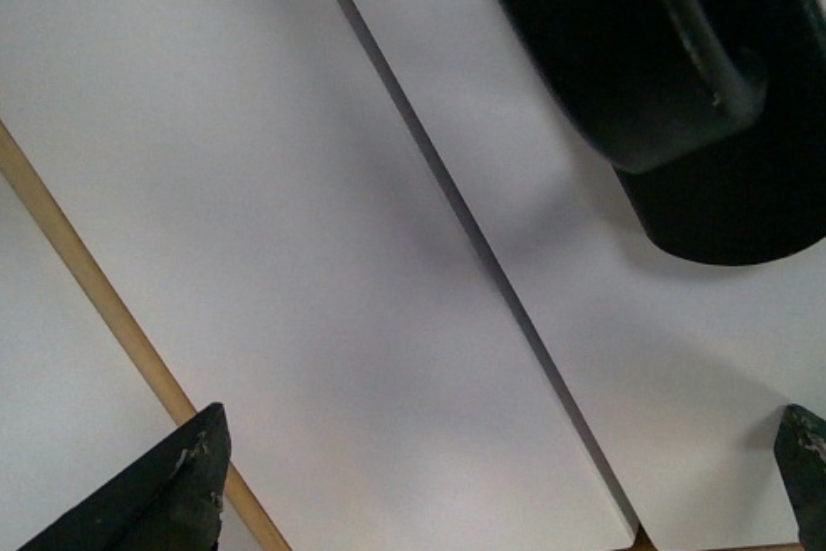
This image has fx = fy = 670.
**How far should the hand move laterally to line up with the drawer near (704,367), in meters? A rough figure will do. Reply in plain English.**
The sideways correction needed to align the end effector with the drawer near (704,367) is 0.03 m right.

